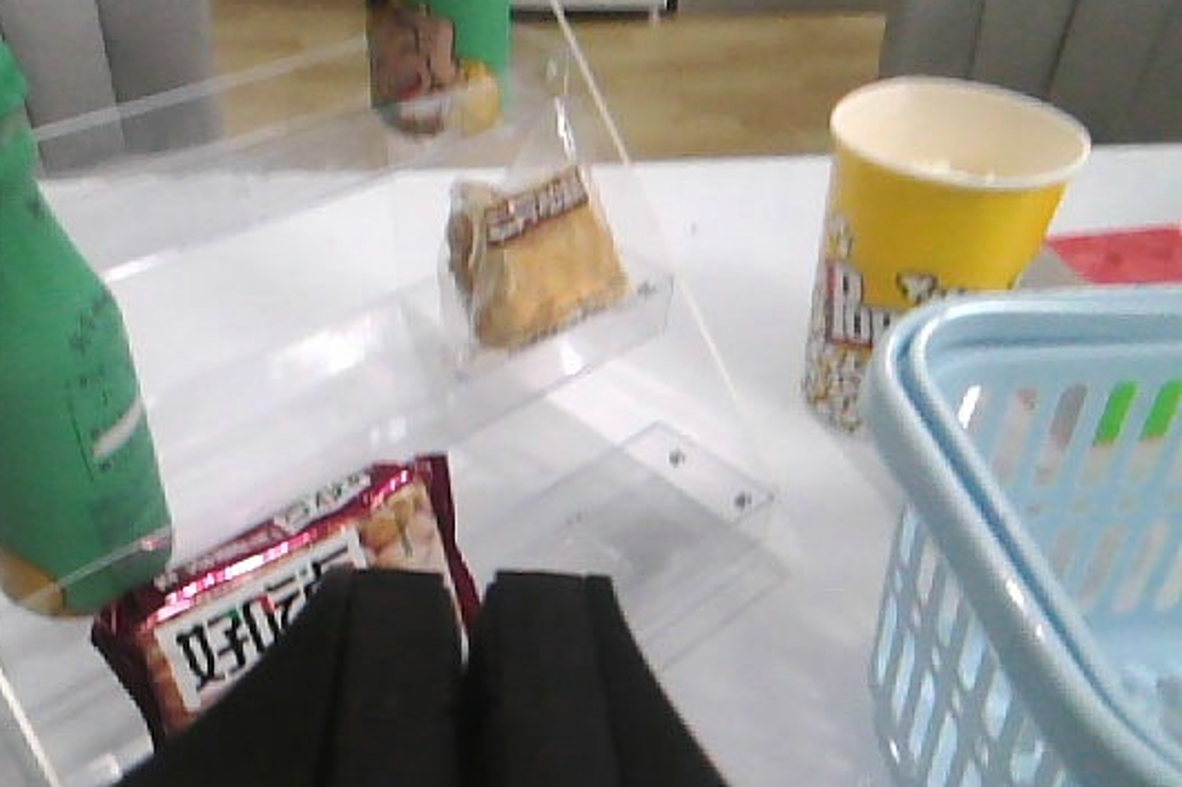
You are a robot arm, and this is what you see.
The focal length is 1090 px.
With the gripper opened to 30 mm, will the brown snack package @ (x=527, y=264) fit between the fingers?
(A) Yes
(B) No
B

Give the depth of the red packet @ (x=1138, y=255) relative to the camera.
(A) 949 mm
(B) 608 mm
B

